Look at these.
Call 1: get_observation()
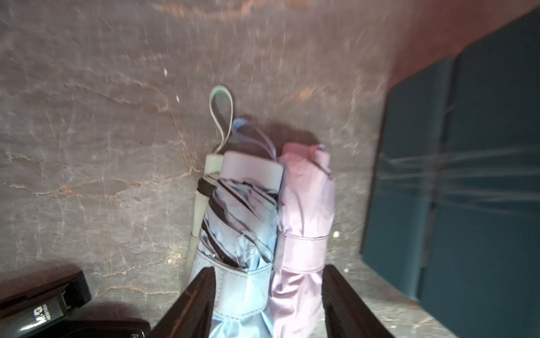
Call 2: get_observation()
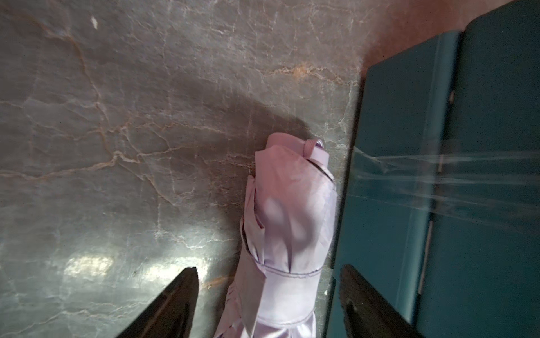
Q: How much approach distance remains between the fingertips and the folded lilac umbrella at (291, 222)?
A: around 1.9 cm
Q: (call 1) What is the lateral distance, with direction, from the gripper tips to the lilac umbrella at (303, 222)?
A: right 3.1 cm
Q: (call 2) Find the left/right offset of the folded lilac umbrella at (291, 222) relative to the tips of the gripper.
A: right 1.3 cm
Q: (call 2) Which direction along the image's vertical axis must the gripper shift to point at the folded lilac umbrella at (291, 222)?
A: up
